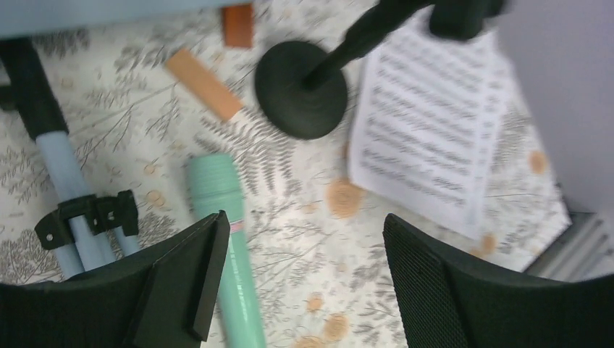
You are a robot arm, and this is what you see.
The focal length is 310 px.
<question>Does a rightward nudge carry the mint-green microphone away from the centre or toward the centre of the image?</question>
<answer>toward the centre</answer>
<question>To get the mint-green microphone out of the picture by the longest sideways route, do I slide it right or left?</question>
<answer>right</answer>
